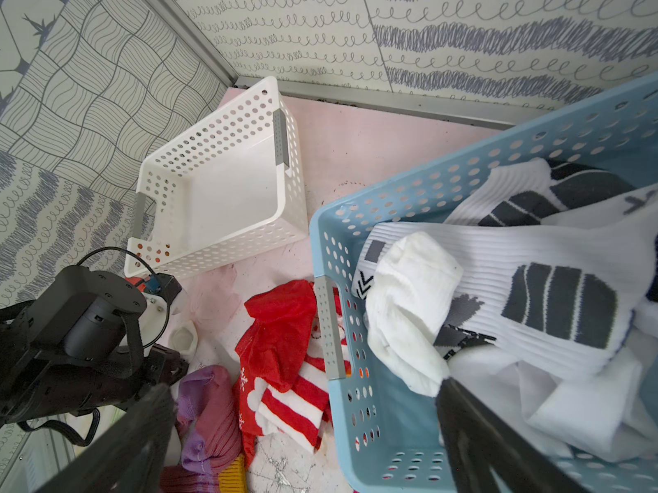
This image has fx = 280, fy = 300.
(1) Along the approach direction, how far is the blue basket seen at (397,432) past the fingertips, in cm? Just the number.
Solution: 8.7
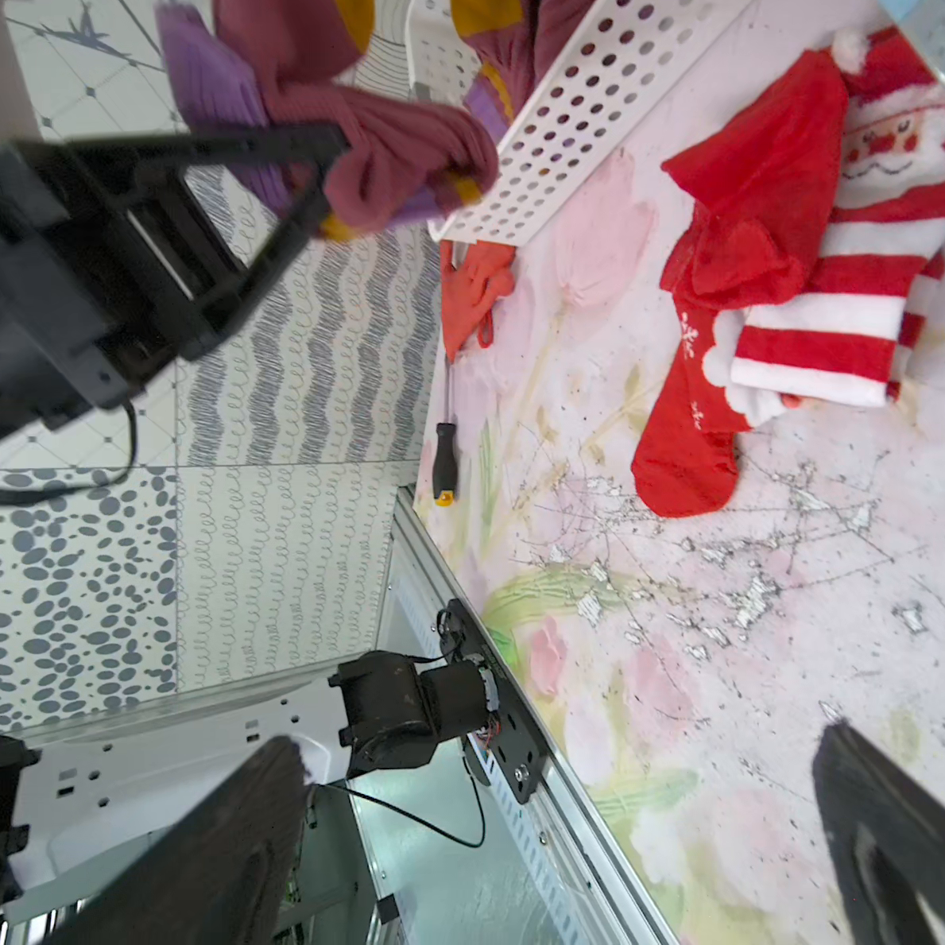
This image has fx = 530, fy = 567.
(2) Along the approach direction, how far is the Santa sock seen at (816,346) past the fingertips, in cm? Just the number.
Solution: 16.7
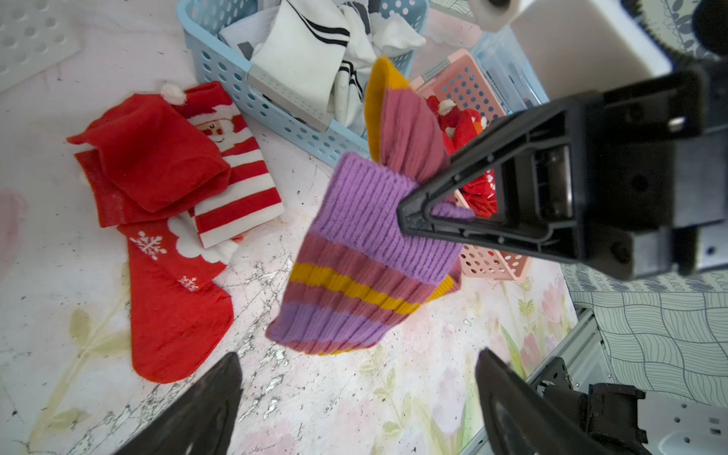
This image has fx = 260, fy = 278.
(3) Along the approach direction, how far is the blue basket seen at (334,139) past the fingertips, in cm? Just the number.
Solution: 22.1
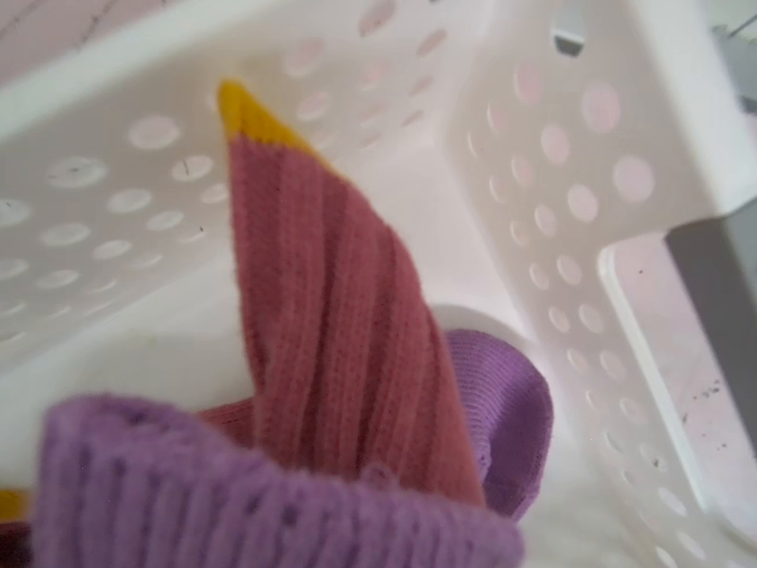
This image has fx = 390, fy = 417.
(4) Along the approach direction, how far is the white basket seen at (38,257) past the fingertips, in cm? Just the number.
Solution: 2.1
